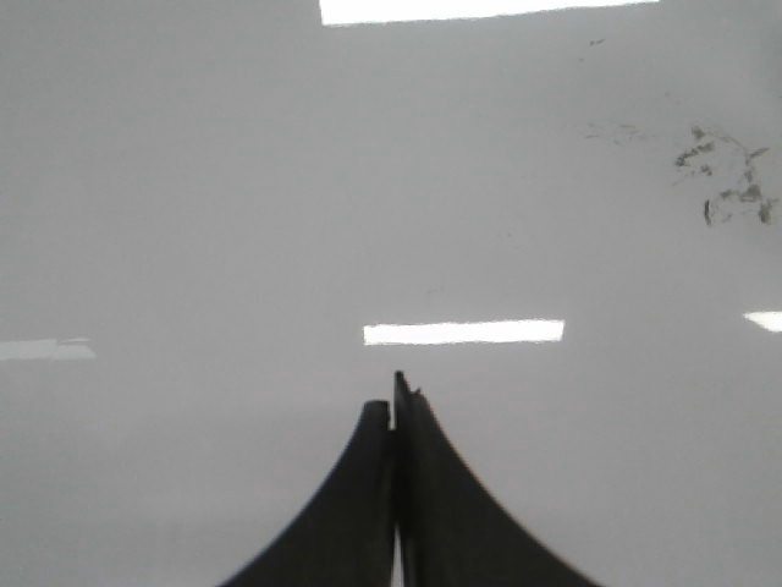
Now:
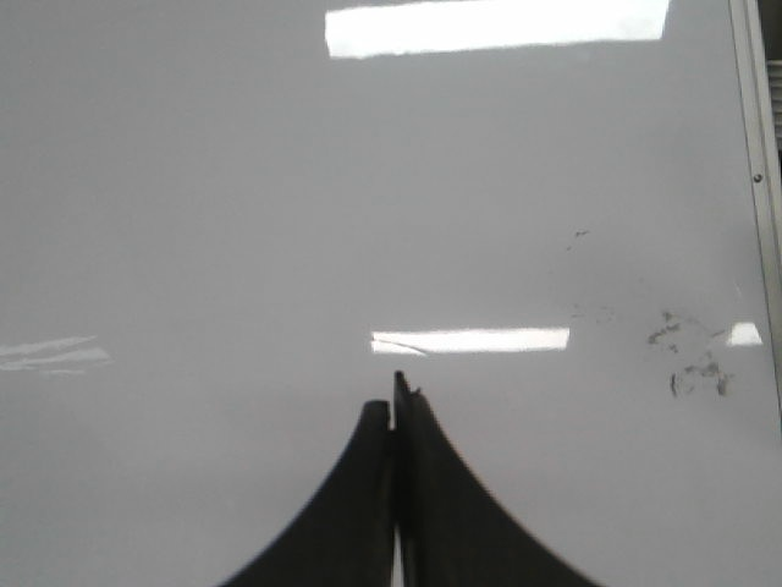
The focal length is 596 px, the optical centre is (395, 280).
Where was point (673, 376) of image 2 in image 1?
[707, 202]
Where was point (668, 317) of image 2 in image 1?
[700, 135]
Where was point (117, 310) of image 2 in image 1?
[49, 141]
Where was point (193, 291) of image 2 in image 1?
[138, 118]
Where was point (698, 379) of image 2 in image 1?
[736, 205]
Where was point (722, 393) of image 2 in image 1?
[765, 220]
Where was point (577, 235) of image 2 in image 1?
[590, 45]
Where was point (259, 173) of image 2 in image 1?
out of view
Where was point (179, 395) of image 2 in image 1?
[120, 237]
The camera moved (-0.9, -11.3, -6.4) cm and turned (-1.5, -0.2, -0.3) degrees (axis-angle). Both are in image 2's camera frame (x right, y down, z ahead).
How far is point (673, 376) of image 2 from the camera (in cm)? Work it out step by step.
Same point in image 1: (707, 202)
Lens distortion: small
With the camera's turn undone = (707, 202) rotated by (1.5, 0.2, 0.3) degrees = (711, 188)
Shift in y = 188 − 376 = -188 px
Pixels from centre = 188 − 280 = -92 px
Depth = (focal length × move down − pixels from centre × move ahead) / shift = (596 × (-11.3) − (-92) × (-6.4)) / (-188) = (-6734.8 − 588.8) / (-188) = -7323.6 / (-188) = 39.0 cm
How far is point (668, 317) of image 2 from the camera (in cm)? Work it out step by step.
Same point in image 1: (700, 135)
Lens distortion: small
With the camera's turn undone = (700, 135) rotated by (1.5, 0.2, 0.3) degrees = (705, 120)
Shift in y = 120 − 317 = -197 px
Pixels from centre = 120 − 280 = -160 px
Depth = (focal length × move down − pixels from centre × move ahead) / shift = (596 × (-11.3) − (-160) × (-6.4)) / (-197) = (-6734.8 − 1024) / (-197) = -7758.8 / (-197) = 39.4 cm
